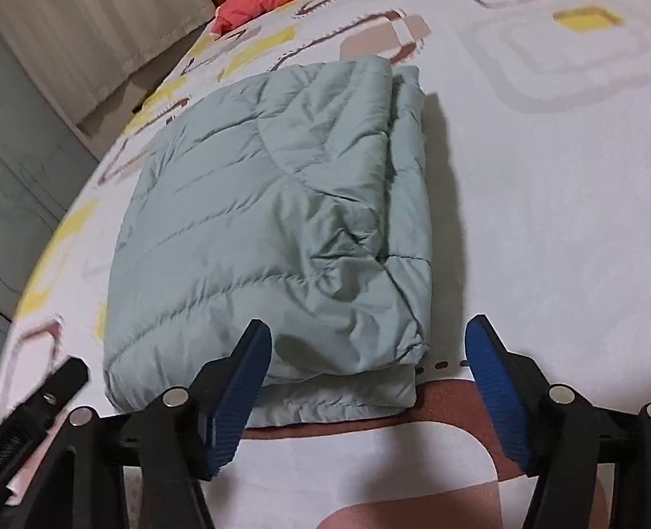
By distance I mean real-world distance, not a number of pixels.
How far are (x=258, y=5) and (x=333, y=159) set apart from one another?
1.274 metres

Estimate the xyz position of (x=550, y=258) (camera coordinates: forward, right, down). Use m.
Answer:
(0.160, 0.117, -0.001)

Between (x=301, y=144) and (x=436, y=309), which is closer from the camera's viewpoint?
(x=436, y=309)

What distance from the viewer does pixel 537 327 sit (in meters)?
0.145

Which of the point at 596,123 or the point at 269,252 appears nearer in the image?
the point at 269,252

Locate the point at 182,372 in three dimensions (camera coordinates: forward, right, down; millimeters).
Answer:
(143, -63, 47)

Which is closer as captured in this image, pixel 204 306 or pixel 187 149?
pixel 204 306

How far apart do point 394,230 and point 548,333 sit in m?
0.089

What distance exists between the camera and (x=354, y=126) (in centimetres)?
19.6

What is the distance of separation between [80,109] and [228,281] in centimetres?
253.7

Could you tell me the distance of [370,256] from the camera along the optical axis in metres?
0.149

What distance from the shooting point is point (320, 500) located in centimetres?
14.6

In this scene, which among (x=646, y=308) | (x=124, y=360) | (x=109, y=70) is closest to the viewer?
(x=646, y=308)

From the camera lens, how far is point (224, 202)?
7.19 inches

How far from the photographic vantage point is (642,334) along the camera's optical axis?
0.114m

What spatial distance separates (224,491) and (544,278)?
8.22 inches

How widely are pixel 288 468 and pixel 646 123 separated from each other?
32.3 cm

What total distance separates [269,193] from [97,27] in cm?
208.1

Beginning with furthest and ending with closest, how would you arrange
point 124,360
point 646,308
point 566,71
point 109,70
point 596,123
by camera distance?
point 109,70, point 566,71, point 596,123, point 124,360, point 646,308

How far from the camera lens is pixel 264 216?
0.511ft

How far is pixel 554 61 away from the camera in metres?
0.240

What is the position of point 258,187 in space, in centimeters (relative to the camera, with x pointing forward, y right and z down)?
(18.1, -3.5, -4.0)

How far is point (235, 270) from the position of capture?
144mm
